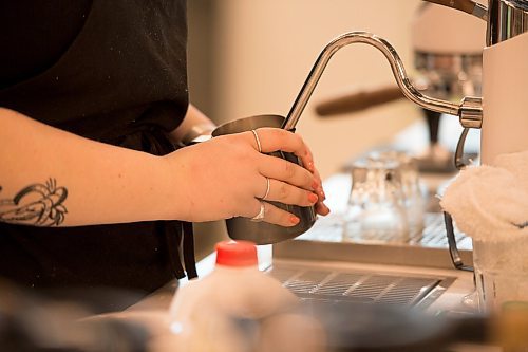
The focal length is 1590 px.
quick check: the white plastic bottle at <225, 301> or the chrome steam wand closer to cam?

The white plastic bottle

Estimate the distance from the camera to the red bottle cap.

1.47 m

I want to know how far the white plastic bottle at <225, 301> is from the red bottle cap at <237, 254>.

0.05 m

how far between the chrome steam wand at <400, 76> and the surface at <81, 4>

0.38 m

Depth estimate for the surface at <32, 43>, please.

1.76 m

